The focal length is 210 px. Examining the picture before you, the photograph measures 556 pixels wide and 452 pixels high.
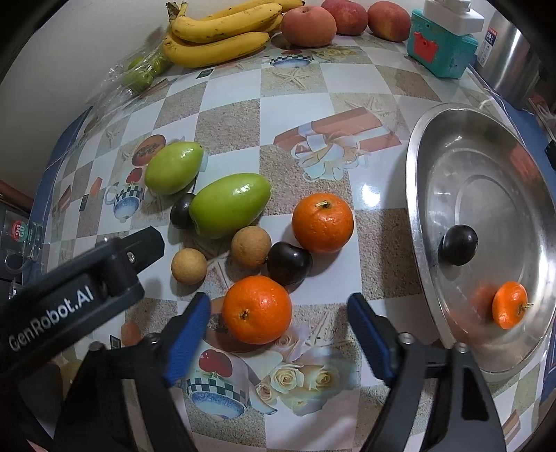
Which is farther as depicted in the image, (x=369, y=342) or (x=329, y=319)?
(x=329, y=319)

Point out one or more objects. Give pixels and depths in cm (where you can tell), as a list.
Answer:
- teal box [440,52]
- dark plum [288,263]: 12.2 cm
- steel plate [420,167]: 11.6 cm
- steel canister [511,59]
- small tangerine [509,305]

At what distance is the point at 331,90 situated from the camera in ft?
0.545

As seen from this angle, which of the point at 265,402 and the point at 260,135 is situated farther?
the point at 260,135

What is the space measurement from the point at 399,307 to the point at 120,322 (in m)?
0.236

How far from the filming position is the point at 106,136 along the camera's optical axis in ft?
0.737

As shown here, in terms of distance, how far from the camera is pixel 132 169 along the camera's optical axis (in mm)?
192

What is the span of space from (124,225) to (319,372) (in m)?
0.216

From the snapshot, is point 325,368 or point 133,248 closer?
point 133,248

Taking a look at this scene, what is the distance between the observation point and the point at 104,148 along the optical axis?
0.218 metres

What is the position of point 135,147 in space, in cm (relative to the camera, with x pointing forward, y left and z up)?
(20.0, 17.2, 11.1)

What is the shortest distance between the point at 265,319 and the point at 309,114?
16.4 cm

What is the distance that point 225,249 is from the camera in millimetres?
150

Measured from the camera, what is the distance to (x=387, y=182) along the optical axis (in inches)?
5.48

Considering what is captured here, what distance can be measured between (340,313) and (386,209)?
0.078m

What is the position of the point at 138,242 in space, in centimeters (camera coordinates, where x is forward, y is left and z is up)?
(9.1, 7.0, -0.2)

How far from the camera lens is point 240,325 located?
0.105 meters

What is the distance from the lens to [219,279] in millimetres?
146
